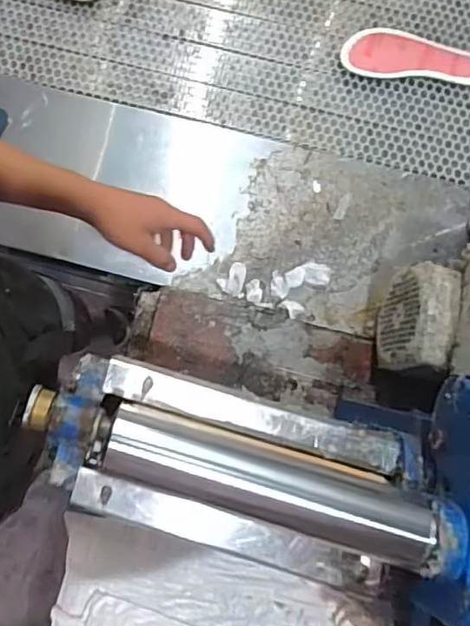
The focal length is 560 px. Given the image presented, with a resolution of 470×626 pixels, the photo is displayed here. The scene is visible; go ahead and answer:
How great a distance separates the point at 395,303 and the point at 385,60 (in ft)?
1.314

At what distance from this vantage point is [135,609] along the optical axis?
2.415ft

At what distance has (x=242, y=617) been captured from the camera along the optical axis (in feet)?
2.501

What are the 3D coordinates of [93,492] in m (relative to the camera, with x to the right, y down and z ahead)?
(-0.126, 0.154, 0.498)

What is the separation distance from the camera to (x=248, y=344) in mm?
789

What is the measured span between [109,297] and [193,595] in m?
0.846

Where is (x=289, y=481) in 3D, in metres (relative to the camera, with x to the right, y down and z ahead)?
(0.037, 0.125, 0.463)

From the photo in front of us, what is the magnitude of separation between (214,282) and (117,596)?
0.413 meters

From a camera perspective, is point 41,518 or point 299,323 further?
point 41,518

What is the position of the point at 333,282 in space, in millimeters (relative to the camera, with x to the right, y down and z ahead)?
(131, -48, 824)

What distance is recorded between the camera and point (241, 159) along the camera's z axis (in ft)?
2.683

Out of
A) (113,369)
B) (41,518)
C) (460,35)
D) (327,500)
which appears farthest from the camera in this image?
(41,518)

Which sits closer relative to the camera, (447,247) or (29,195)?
(29,195)

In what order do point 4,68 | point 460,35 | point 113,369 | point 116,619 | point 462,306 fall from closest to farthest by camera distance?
point 113,369, point 462,306, point 116,619, point 4,68, point 460,35

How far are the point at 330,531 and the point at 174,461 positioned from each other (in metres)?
0.125

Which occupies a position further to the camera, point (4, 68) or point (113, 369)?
point (4, 68)

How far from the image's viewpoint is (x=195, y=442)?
1.496ft

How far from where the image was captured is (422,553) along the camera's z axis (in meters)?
0.467

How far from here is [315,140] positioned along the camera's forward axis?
876 mm

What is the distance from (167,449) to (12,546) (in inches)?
48.62

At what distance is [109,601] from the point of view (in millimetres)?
729

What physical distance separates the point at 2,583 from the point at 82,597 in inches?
35.36

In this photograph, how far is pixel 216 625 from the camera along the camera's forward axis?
757 mm
